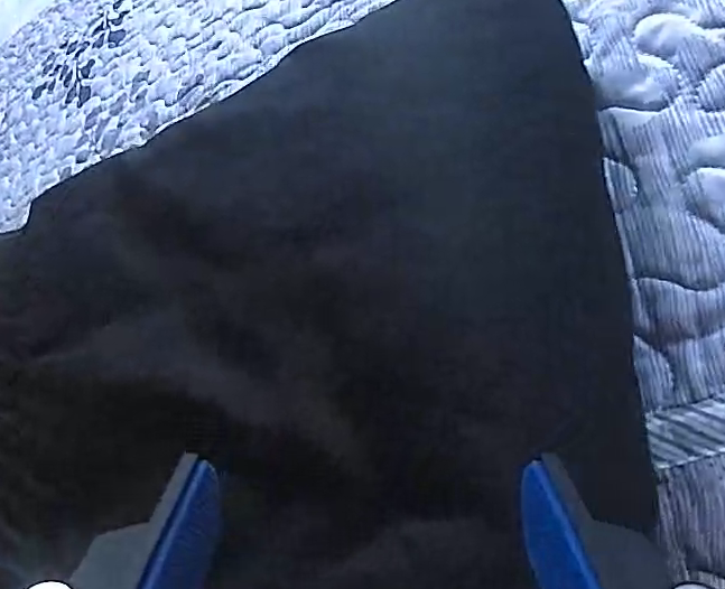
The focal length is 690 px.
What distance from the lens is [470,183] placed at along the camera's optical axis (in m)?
0.190

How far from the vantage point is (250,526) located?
201 millimetres

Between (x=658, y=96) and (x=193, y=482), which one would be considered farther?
(x=658, y=96)

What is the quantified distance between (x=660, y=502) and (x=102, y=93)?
512mm

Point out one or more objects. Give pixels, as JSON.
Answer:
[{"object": "pants", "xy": [322, 286]}]

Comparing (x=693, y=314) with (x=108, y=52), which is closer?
(x=693, y=314)

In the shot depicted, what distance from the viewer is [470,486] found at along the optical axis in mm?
168

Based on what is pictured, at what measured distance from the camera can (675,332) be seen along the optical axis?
18.8 cm

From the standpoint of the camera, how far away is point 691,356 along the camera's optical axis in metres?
0.184

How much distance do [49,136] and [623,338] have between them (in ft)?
1.793

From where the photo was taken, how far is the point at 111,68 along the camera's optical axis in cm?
53.6

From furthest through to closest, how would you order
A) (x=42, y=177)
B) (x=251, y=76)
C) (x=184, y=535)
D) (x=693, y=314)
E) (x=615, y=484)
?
1. (x=42, y=177)
2. (x=251, y=76)
3. (x=693, y=314)
4. (x=615, y=484)
5. (x=184, y=535)

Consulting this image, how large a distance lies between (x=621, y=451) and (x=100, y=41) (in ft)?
1.919

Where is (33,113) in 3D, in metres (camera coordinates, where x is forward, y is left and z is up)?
(0.616, 0.328, 0.181)

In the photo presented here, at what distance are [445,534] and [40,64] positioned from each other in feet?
2.302

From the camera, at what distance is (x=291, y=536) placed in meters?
0.193

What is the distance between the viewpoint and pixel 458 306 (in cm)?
17.9

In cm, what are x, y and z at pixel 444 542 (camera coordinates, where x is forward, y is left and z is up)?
(16.8, -2.1, -6.3)
